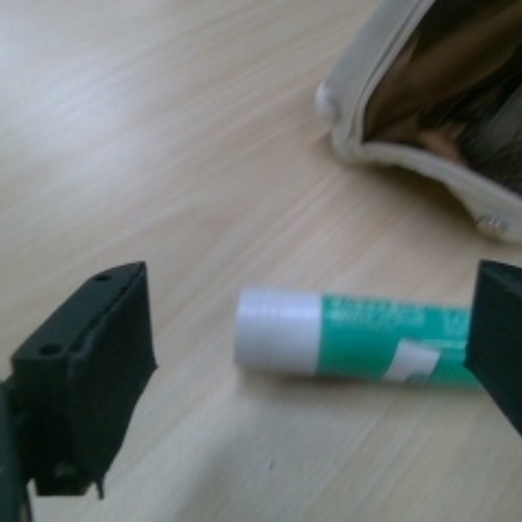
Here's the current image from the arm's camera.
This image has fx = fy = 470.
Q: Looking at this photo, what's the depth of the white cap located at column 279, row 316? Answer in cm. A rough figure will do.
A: 14 centimeters.
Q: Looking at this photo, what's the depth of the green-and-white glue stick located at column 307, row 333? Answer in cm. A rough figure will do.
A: 14 centimeters.
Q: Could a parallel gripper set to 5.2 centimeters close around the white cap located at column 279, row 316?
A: Yep.
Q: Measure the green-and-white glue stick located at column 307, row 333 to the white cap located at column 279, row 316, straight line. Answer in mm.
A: 10 millimeters.
